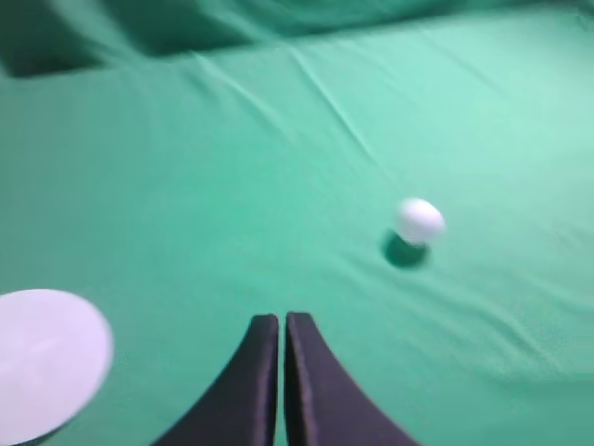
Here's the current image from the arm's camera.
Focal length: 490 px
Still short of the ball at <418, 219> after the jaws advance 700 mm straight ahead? Nope
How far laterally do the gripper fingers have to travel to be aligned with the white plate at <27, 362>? Left by 177 mm
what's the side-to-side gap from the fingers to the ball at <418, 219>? Right by 116 mm
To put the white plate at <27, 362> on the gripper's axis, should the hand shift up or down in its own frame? Down
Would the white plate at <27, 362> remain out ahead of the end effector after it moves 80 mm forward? Yep
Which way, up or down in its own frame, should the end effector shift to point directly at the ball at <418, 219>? Down
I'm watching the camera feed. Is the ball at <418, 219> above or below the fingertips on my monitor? Above
